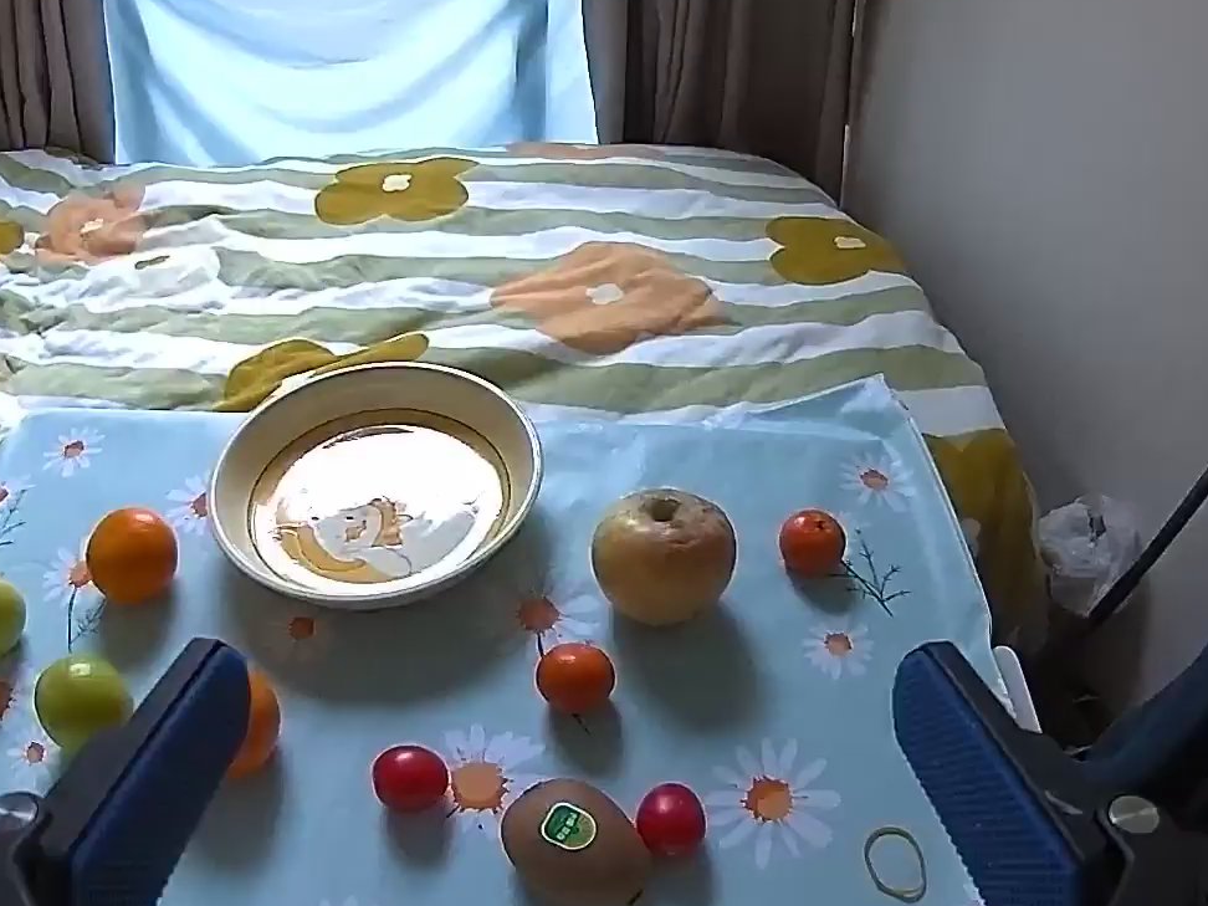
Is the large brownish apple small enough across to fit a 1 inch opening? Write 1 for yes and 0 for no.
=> 0
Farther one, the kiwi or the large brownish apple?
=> large brownish apple
